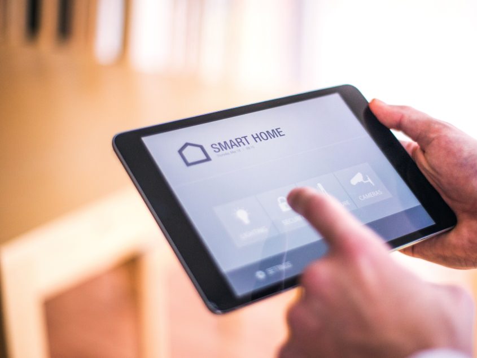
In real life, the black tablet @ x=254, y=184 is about 19.3 cm long.
